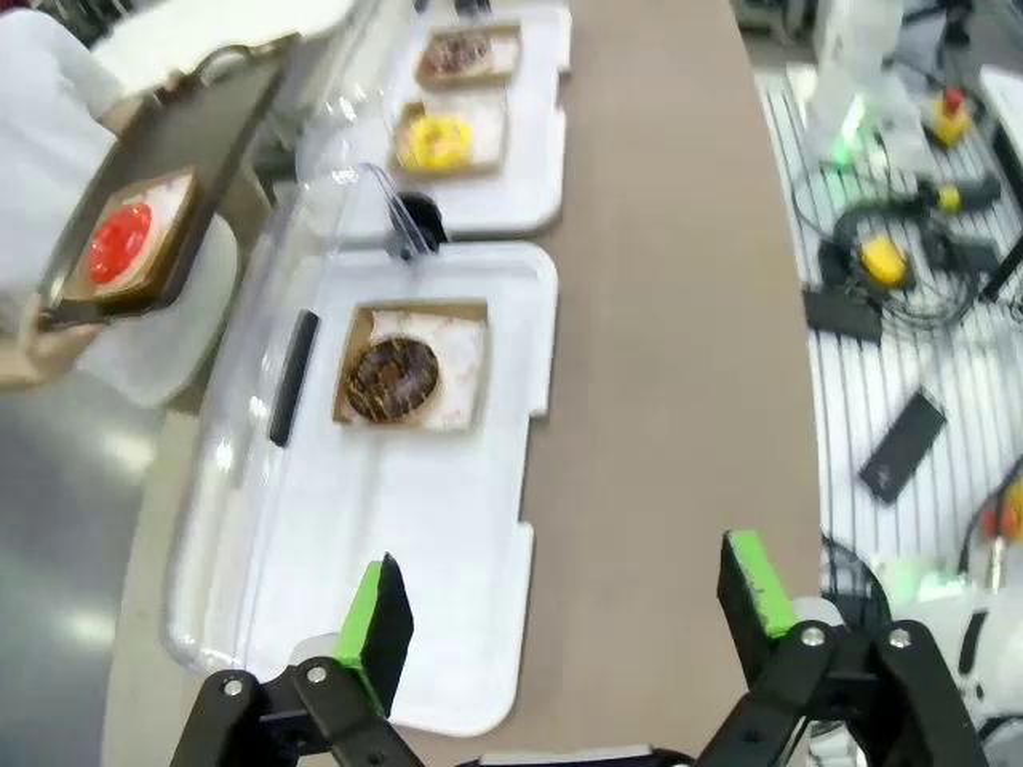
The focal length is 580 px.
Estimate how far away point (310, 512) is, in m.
0.532
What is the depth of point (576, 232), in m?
0.608
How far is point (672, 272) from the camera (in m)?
0.568
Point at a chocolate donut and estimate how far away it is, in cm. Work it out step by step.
Position in the image: (390, 377)
Edge pixels: (352, 408), (430, 349)
Apparent size = √((430 - 352)² + (408 - 349)²) = 98 px
True size ≈ 9.3 cm
Depth = focal length × true size / apparent size = 580 × 9.3 / 98 = 55.0 cm
